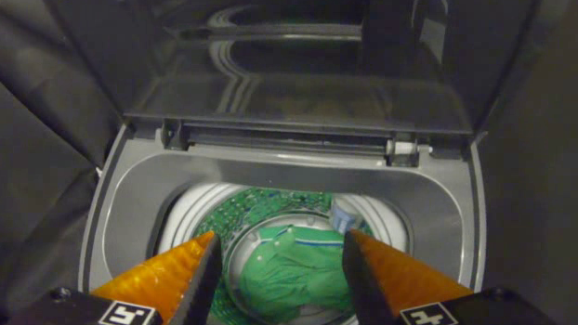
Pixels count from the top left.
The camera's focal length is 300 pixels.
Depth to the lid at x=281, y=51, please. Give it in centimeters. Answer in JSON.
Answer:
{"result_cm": 17.4}
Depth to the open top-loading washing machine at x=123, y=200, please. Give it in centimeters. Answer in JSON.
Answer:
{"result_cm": 25.1}
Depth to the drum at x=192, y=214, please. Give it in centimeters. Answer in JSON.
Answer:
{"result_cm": 30.2}
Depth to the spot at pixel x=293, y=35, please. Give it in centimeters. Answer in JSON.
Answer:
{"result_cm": 16.1}
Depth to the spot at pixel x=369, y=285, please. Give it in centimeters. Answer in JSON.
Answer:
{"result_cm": 10.6}
